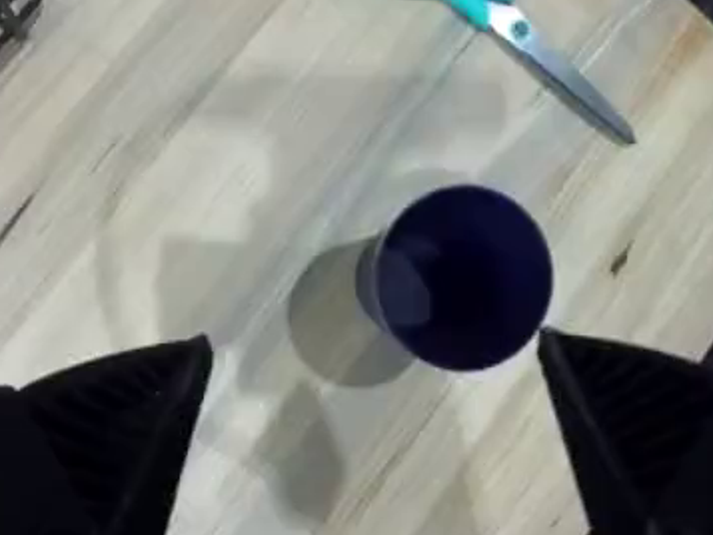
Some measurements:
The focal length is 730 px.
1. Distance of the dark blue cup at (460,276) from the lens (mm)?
378 mm
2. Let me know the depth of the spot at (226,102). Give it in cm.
37.9 cm
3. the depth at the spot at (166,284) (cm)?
37.0 cm
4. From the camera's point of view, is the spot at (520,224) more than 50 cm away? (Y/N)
N
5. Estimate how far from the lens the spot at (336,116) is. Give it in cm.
39.0 cm
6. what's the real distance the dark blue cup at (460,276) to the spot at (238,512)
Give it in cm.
16.6 cm
